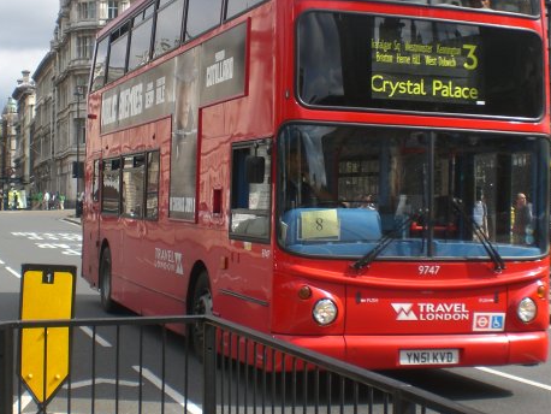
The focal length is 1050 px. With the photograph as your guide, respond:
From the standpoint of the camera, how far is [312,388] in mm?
4133

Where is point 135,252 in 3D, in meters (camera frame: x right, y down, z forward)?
(-1.80, 0.58, 13.49)

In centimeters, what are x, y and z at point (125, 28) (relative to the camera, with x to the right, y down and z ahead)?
(-212, -252, 1468)

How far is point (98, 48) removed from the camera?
1678 centimetres

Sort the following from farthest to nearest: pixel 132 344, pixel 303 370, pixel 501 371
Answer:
pixel 501 371
pixel 132 344
pixel 303 370

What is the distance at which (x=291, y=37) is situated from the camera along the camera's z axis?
8.36 meters

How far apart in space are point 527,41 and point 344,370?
590 cm

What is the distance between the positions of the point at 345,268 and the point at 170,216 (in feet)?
12.3

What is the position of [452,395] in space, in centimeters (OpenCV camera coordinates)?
(155, 164, 926)

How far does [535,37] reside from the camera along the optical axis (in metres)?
8.98

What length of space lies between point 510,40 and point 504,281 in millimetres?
2037

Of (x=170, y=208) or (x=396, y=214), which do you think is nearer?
(x=396, y=214)

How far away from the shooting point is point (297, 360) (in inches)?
161

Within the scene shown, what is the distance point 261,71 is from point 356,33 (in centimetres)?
89

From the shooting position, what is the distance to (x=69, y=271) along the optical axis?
22.3 feet

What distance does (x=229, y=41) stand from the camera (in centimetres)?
976

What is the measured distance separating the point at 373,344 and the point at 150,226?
4860mm

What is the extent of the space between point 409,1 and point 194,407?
441cm

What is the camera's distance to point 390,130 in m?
8.49

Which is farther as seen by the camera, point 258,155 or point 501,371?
point 501,371

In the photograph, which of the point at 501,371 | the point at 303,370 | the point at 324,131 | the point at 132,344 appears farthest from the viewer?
the point at 501,371

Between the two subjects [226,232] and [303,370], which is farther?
[226,232]

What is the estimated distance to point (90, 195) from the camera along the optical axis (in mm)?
16784
